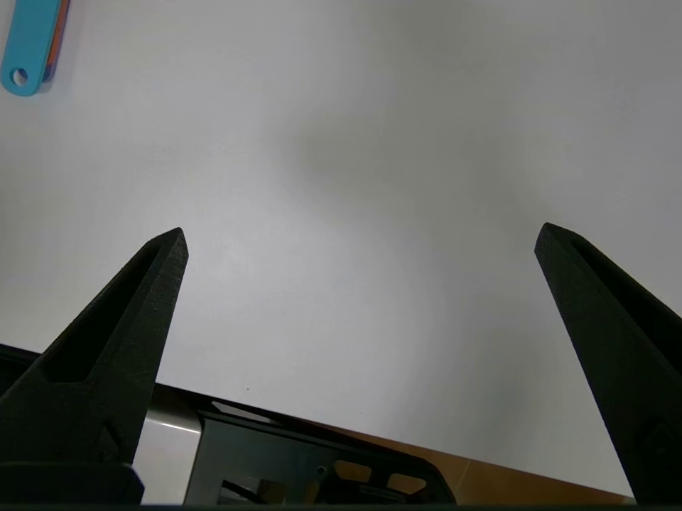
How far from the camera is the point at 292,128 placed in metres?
0.27

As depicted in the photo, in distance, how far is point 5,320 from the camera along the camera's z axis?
0.901ft

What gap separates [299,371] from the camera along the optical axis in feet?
0.97

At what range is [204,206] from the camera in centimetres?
27.0

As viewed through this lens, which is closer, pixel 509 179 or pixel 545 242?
pixel 545 242

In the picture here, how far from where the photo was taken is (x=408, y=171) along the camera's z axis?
275 mm

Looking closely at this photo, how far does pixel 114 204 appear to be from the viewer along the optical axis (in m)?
0.27

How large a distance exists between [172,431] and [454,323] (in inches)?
9.58

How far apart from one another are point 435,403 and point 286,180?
174 millimetres

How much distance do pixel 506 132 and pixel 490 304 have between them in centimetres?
10.5

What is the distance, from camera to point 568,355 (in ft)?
1.00

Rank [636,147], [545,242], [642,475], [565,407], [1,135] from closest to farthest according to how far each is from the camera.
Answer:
1. [642,475]
2. [545,242]
3. [1,135]
4. [636,147]
5. [565,407]

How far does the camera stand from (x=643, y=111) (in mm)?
278

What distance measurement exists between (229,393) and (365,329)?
98mm

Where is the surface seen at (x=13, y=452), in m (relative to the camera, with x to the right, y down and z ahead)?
(-0.048, 0.029, 0.066)

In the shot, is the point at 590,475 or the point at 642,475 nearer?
the point at 642,475

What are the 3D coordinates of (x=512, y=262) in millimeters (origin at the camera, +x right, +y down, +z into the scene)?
(106, 4, 290)

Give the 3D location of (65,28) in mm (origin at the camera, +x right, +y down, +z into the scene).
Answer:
(-150, -124, 246)

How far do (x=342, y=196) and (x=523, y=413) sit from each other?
0.625ft

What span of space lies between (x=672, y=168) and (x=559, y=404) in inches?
6.50

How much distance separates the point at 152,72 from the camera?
9.99 inches

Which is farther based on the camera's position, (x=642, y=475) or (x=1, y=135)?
(x=1, y=135)

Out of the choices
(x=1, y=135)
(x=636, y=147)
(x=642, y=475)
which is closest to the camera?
(x=642, y=475)
